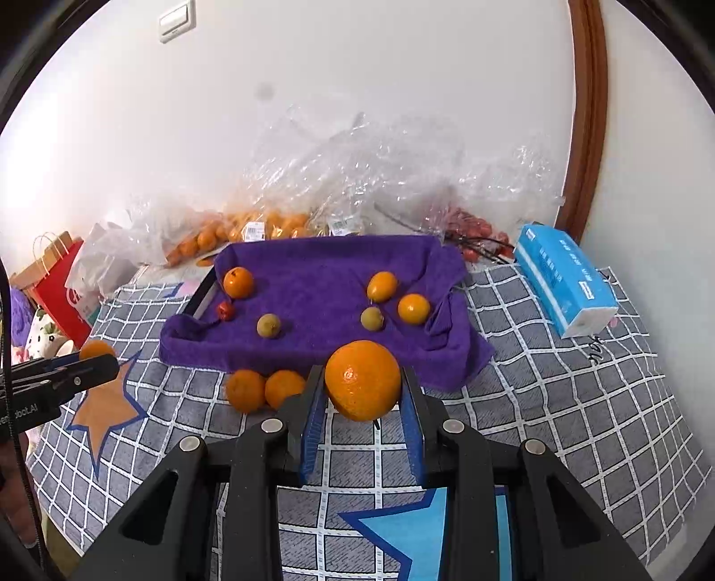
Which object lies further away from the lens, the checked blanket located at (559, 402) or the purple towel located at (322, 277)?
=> purple towel
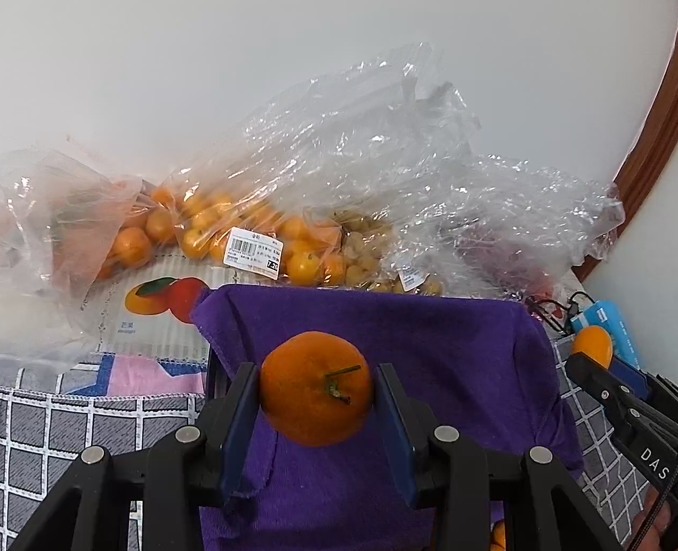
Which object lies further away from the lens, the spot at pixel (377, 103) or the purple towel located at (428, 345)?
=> purple towel located at (428, 345)
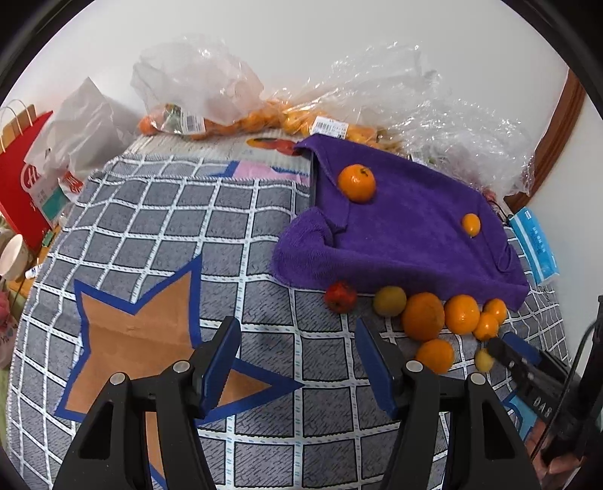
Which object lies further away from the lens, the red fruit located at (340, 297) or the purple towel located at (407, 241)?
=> purple towel
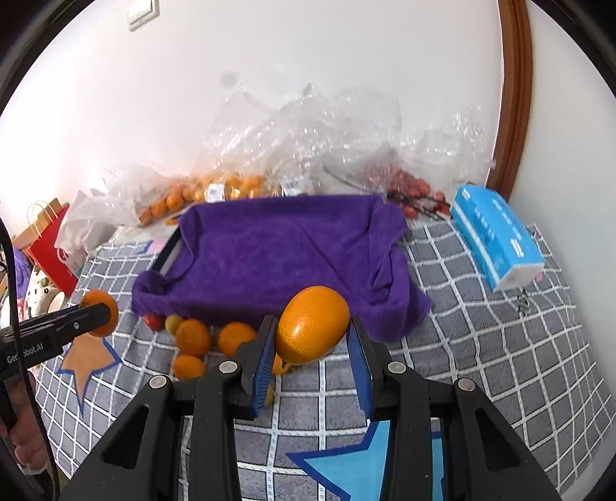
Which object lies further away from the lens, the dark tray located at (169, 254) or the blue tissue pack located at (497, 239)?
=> dark tray
